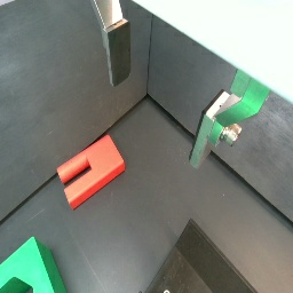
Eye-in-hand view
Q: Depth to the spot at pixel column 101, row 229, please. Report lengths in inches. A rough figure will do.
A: 11 in
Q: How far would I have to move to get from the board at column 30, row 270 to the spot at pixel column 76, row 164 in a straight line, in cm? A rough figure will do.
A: 13 cm
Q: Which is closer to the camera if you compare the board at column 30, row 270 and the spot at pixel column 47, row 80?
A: the board at column 30, row 270
